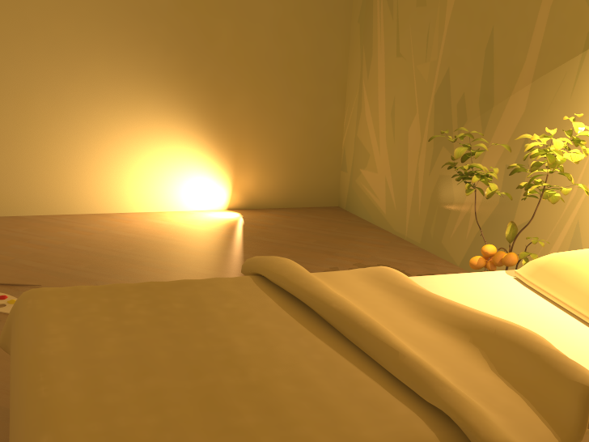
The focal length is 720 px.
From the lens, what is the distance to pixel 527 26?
3.48 m

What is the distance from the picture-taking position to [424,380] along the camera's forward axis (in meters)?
1.49

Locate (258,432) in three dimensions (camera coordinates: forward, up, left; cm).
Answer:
(133, -40, 7)

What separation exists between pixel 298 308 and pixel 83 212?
317cm

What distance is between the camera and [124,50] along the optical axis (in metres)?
4.68

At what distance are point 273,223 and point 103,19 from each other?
1.71 metres

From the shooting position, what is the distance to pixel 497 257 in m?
2.90

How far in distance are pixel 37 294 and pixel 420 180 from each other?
2.88 meters

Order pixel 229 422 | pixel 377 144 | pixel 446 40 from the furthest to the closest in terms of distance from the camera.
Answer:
1. pixel 377 144
2. pixel 446 40
3. pixel 229 422

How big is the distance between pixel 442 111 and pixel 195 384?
302 centimetres

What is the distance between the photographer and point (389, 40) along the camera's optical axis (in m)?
4.71

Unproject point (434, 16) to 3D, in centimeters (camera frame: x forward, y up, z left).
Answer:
(422, 118, -80)

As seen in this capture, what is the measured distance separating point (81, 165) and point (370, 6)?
2.22 metres

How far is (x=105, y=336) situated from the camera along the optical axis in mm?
1729

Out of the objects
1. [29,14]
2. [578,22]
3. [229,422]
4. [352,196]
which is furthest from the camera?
[352,196]

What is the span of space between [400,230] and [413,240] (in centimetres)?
18

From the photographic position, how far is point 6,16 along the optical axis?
4.38m

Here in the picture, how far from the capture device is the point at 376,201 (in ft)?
16.2

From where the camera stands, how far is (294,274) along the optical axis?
2098 millimetres

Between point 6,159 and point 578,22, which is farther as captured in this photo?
point 6,159

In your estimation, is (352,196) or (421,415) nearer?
(421,415)

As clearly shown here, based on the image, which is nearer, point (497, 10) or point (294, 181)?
point (497, 10)

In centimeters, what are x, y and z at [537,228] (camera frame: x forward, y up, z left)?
(345, -4, -115)
